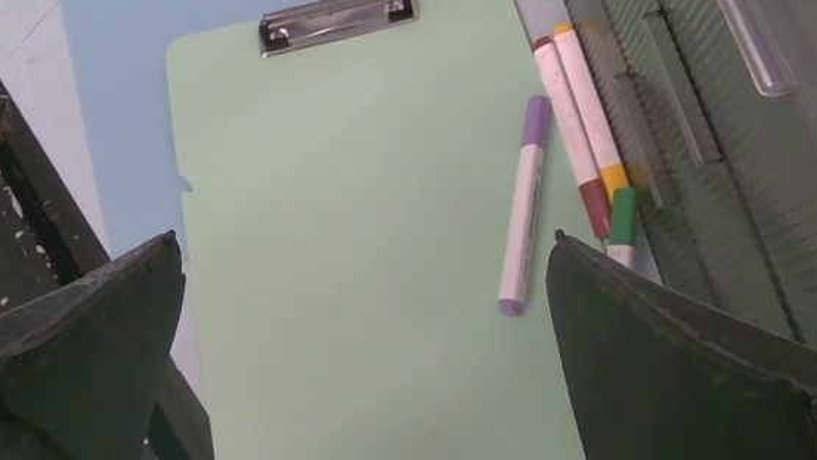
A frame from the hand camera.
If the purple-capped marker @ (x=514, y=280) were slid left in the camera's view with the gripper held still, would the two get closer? yes
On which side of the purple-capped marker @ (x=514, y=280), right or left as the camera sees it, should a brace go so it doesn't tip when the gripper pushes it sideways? right
